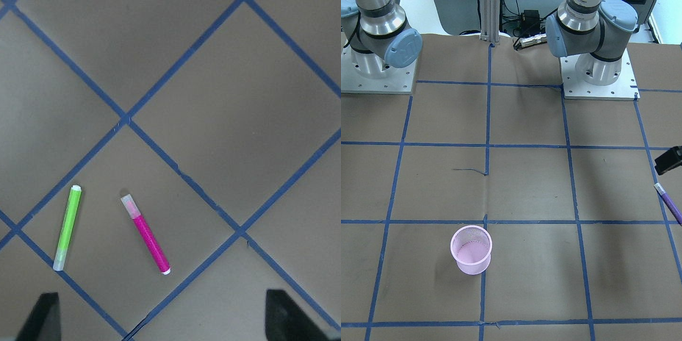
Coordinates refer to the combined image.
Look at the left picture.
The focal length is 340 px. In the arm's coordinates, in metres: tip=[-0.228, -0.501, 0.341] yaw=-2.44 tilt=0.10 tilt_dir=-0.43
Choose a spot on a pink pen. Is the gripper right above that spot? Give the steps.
Pink pen: at (147, 233)
Going straight down, the gripper lands at: (155, 210)
Gap right in the picture ≈ -0.013 m
Gap up in the picture ≈ -0.034 m
Picture right, in the arm's axes = (cos(yaw), sin(yaw)) = (cos(-2.44), sin(-2.44)) = (-0.764, -0.645)
Picture up, in the arm's axes = (-sin(yaw), cos(yaw)) = (0.645, -0.764)
Move = gap right × picture right + gap up × picture up = -0.013 × (-0.764, -0.645) + (-0.034) × (0.645, -0.764) = (-0.012, 0.034) m
Target = tip + move = (-0.228, -0.501) + (-0.012, 0.034) = (-0.240, -0.467) m
Length of the move = √((-0.012)² + 0.034²) = 0.036 m
Lined up (within 0.02 m)? 0.036 ≥ 0.02, so no
